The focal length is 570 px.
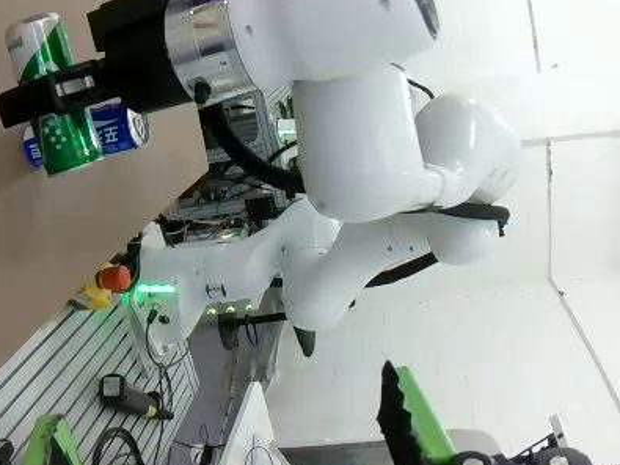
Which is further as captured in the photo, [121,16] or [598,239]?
[598,239]

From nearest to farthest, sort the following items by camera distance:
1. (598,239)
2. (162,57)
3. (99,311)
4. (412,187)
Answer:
1. (162,57)
2. (412,187)
3. (99,311)
4. (598,239)

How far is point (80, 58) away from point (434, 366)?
135.85 inches

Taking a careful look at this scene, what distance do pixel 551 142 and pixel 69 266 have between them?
13.196 ft

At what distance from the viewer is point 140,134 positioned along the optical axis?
56.2cm

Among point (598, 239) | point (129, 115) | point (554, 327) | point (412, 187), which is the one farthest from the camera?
point (598, 239)

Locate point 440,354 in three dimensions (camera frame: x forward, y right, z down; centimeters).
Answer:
(386.3, 92.2, 84.0)

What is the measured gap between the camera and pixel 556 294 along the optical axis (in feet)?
13.580

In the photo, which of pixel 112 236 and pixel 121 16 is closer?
pixel 121 16

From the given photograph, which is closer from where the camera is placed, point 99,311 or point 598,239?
point 99,311

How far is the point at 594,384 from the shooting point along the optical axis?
121.30 inches

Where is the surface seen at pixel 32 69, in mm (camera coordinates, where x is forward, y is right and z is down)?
(413, -224, -135)

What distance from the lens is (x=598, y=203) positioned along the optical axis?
159.00 inches

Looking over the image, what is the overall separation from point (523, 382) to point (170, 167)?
3.003m

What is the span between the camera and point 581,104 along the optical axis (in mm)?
3815

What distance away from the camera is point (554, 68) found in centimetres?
377.5

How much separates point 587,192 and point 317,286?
3795 mm

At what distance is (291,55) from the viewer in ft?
1.212

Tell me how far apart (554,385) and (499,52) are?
2.309 meters

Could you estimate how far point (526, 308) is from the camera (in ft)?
13.385

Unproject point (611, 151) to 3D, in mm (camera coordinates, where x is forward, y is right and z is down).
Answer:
(3874, 2288, -611)

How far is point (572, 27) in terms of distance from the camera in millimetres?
3633

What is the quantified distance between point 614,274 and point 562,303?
580 millimetres
